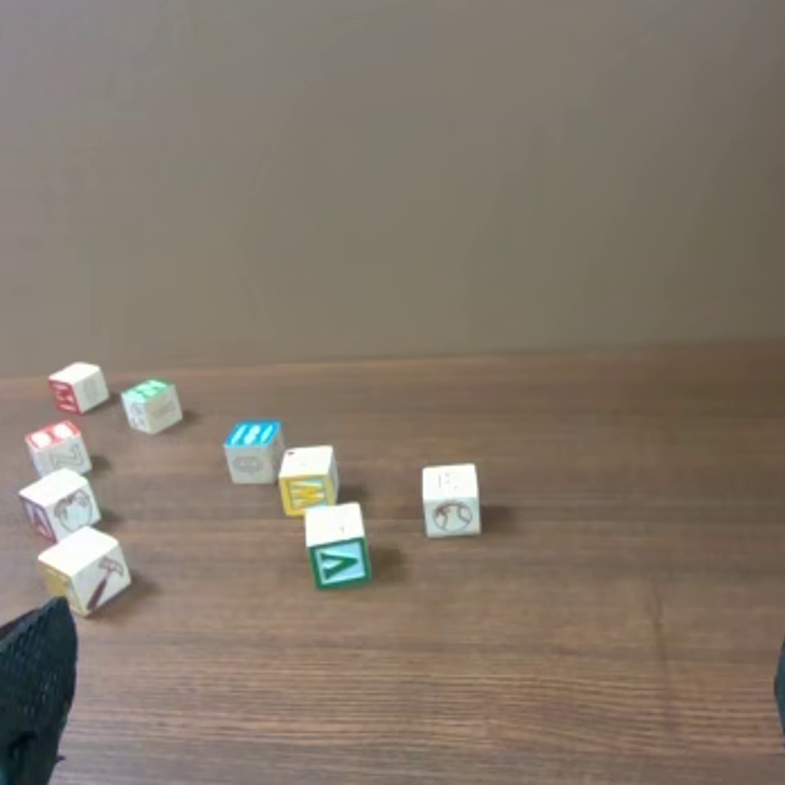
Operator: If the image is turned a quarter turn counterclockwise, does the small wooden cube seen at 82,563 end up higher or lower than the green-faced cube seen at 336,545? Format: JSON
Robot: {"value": "lower"}
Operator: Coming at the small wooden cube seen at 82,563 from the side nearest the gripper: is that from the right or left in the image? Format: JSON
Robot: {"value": "right"}
